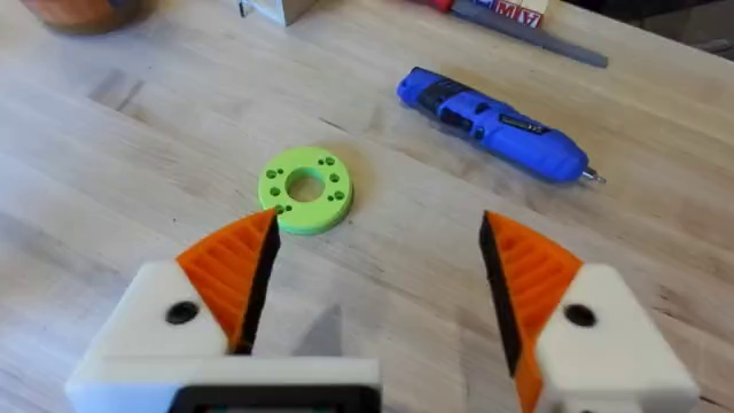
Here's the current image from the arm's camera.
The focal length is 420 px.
The table at (103,172) has a depth from the camera of 41.3 cm.
Comparing how far the spot at pixel (442,180) and the spot at pixel (461,51) are from the camera, the nearer is the spot at pixel (442,180).
Between the spot at pixel (660,314) and the spot at pixel (695,83), the more distant from the lens is the spot at pixel (695,83).
In camera coordinates, the spot at pixel (68,41) has a depth of 48.0 cm.
From the spot at pixel (388,256) to the table at (103,172) it is 29.1 cm.
Of the spot at pixel (388,256) and the spot at pixel (295,44), the lower depth value goes to the spot at pixel (388,256).
A straight line from the spot at pixel (442,180) to the spot at pixel (695,83) would be 34.9 cm long.
A string stretched from the spot at pixel (461,51) to the spot at pixel (295,44) would measure 19.9 cm.
